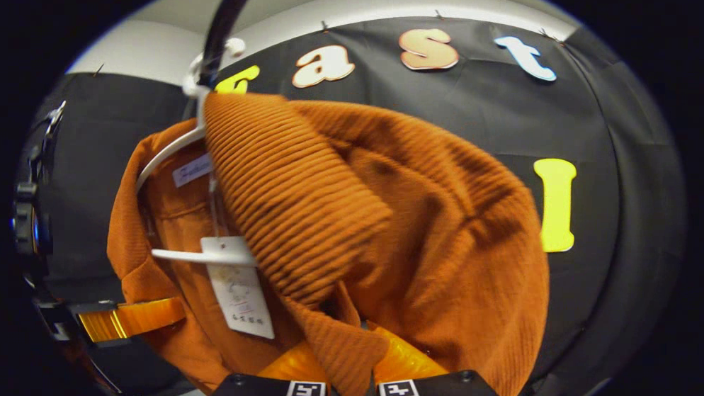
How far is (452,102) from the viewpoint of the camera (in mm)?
535

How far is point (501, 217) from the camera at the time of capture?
0.08m

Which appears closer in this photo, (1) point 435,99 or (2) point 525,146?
(2) point 525,146

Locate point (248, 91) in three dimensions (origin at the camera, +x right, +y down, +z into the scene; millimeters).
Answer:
(-412, -507, 760)

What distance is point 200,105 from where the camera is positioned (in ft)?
0.37

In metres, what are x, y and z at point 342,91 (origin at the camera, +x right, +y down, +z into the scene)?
(-0.029, -0.386, 0.644)

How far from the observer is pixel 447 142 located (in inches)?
3.41

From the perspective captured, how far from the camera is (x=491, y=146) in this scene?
49.0 centimetres

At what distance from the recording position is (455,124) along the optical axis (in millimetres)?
529

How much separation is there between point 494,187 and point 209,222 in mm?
166

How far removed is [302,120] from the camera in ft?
0.31

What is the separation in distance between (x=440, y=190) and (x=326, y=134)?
0.180 ft

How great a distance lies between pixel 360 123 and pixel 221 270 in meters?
0.13

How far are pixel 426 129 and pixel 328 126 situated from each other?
1.64 inches

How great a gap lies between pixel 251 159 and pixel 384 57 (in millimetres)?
757

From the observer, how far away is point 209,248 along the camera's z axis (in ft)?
0.41

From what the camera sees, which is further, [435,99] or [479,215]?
[435,99]

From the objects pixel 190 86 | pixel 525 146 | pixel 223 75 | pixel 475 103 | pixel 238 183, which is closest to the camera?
pixel 238 183

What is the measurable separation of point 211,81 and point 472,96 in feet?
2.07

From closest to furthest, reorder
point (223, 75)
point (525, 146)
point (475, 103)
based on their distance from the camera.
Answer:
point (525, 146) < point (475, 103) < point (223, 75)

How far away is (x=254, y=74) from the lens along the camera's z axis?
2.506 ft

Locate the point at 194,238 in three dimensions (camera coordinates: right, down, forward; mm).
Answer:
(-116, 31, 135)

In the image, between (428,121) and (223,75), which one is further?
(223,75)
